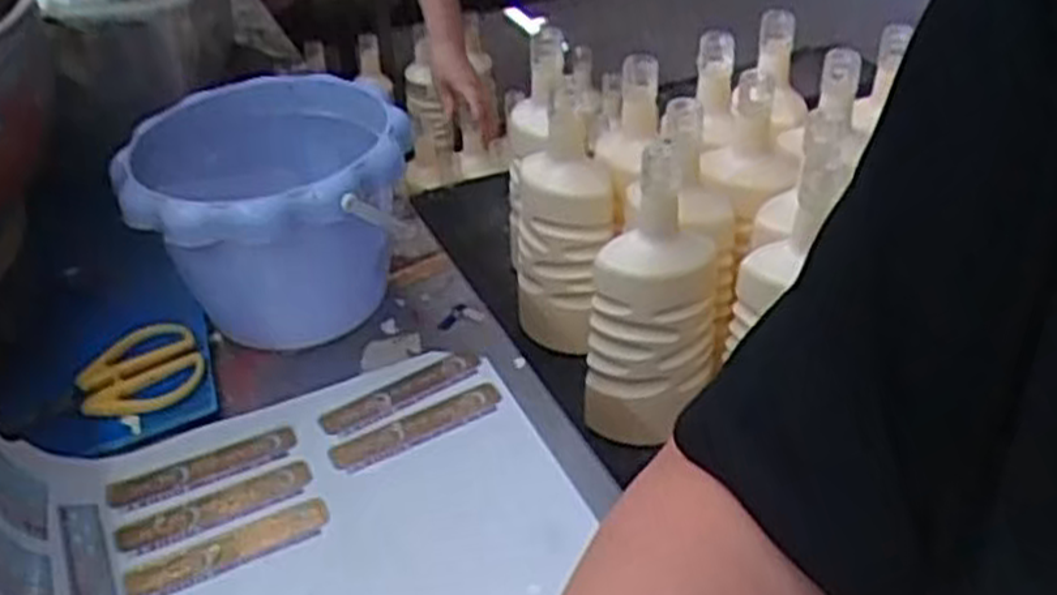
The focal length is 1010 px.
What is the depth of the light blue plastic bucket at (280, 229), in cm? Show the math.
Edges: (110, 177), (403, 177)
Real span: about 16.8 cm
Apparent span = 403 - 110 = 293 px
Distance = focal length * real span / apparent span = 1010 * 16.8 / 293 = 57.9 cm
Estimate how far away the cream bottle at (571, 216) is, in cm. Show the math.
Edges: (563, 79), (563, 353)
Real span: about 24.7 cm
Apparent span = 353 - 79 = 274 px
Distance = focal length * real span / apparent span = 1010 * 24.7 / 274 = 91.0 cm
